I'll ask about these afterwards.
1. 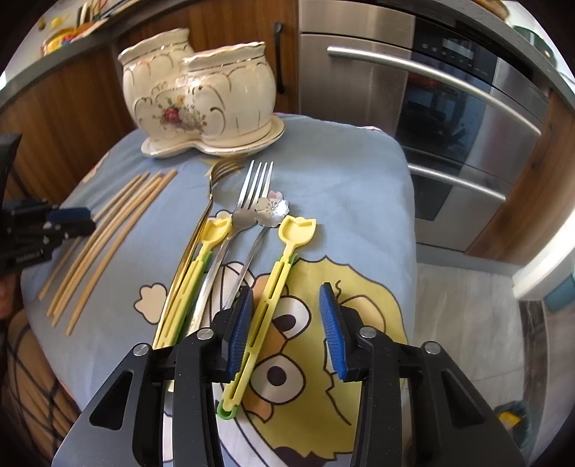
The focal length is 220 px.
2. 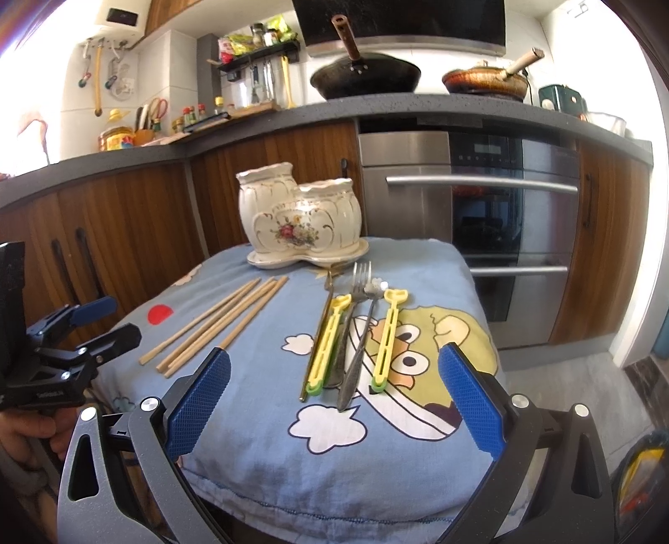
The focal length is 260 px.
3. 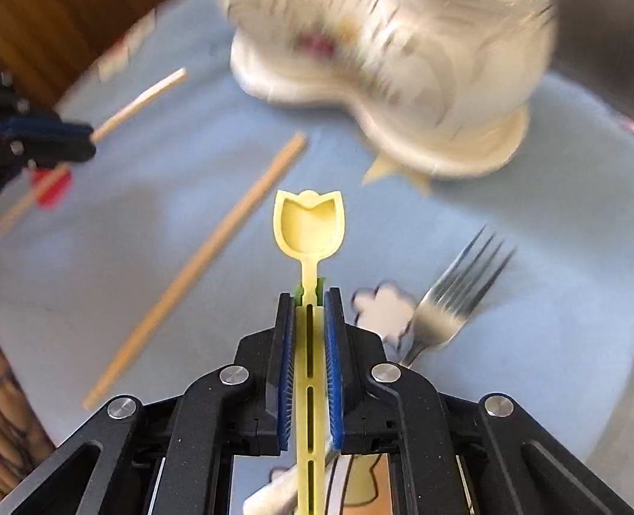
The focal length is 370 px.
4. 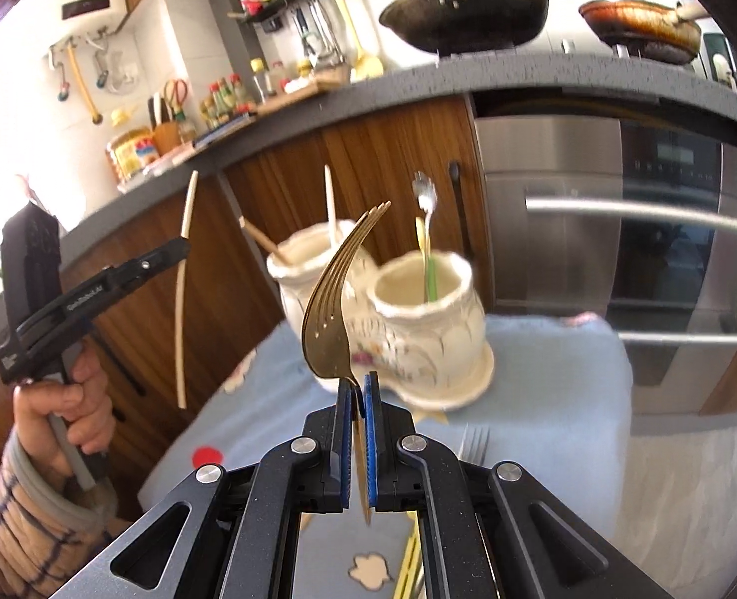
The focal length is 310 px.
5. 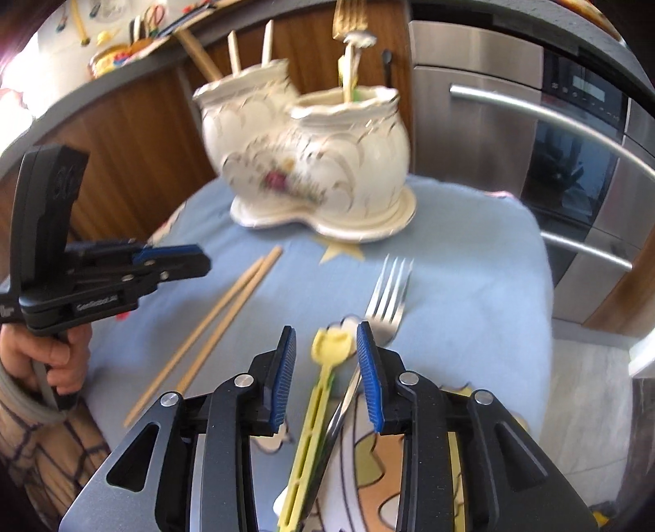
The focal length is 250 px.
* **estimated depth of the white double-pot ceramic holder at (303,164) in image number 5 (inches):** 6
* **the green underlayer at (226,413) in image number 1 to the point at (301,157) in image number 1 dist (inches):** 9
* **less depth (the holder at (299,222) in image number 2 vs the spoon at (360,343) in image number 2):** spoon
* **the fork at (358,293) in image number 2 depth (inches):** 11
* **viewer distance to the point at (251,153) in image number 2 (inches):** 22
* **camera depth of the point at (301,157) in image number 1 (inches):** 8
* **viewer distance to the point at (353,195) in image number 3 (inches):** 7
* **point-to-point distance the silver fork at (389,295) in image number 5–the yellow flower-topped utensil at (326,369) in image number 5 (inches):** 3
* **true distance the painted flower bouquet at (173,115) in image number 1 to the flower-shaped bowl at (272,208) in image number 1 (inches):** 6
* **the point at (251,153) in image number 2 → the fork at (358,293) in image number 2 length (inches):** 19
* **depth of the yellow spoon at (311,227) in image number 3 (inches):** 5
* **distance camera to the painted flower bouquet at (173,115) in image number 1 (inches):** 7
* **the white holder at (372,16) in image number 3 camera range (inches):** 4
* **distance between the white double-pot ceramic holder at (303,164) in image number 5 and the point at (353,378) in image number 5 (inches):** 6
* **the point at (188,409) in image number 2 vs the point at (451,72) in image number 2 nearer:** point at (188,409) in image number 2
